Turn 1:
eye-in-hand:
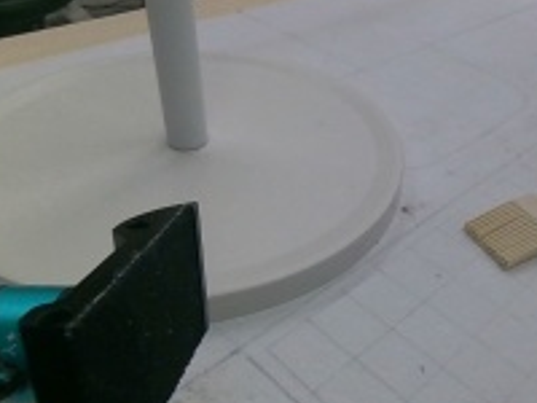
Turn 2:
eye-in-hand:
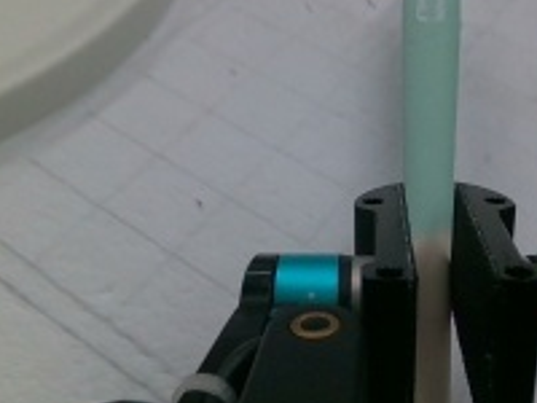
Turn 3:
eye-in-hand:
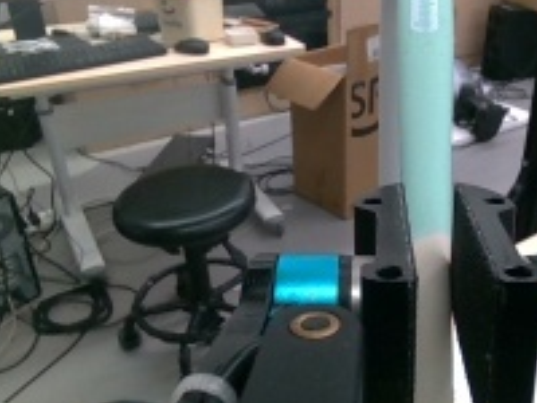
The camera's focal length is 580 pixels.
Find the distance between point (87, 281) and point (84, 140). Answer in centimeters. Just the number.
46.9
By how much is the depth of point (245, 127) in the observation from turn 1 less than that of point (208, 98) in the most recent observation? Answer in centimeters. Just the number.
177.9
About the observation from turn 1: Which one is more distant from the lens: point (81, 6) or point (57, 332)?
point (81, 6)
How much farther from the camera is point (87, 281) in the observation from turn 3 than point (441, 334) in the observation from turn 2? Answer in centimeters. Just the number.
167.9
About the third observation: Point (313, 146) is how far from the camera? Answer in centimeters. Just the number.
203.5
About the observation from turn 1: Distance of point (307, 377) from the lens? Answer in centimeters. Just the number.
19.4
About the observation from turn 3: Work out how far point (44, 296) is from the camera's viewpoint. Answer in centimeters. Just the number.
175.2
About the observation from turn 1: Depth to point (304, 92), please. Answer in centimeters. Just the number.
33.3
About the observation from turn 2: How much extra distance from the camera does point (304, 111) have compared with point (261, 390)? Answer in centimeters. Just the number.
10.6
